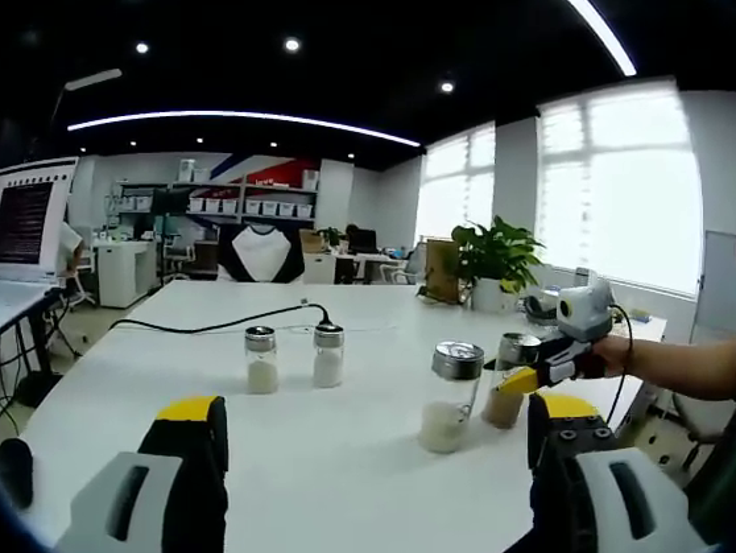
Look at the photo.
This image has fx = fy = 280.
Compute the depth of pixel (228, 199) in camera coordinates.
Close to 4.57 m.
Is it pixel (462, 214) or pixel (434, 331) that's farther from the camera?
Pixel (462, 214) is the farther one.
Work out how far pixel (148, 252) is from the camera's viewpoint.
It's roughly 2.96 m from the lens.
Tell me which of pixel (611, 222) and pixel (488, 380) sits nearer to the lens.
Pixel (488, 380), I think.
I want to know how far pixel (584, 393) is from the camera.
I'd say 0.35 m.
